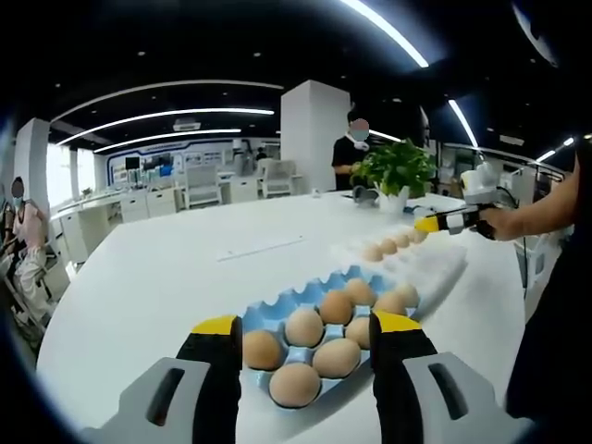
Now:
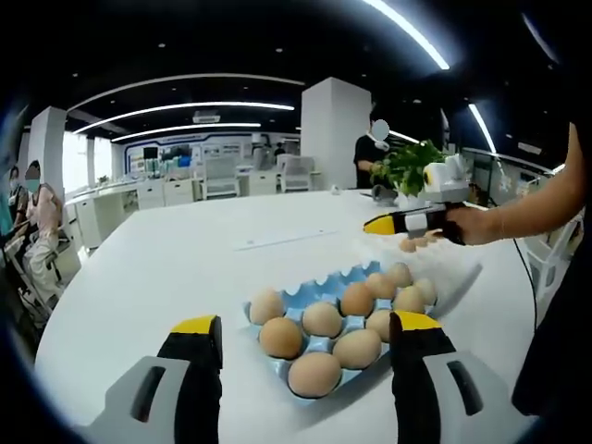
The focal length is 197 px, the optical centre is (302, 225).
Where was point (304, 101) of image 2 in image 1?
[283, 105]
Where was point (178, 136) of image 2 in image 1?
[159, 145]
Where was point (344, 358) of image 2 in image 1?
[323, 368]
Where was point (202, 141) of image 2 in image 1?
[183, 149]
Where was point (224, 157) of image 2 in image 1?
[205, 165]
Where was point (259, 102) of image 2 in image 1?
[239, 107]
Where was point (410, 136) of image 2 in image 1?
[390, 135]
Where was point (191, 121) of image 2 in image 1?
[172, 129]
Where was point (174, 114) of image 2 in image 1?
[155, 122]
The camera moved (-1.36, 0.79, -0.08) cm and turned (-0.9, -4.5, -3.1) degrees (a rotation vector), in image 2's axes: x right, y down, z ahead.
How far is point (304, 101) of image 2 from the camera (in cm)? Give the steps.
In image 1: (283, 105)
Lens distortion: too large to triangulate
Estimated depth ≈ 350.6 cm
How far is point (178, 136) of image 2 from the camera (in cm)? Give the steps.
In image 1: (159, 145)
Lens distortion: too large to triangulate
Estimated depth ≈ 490.5 cm
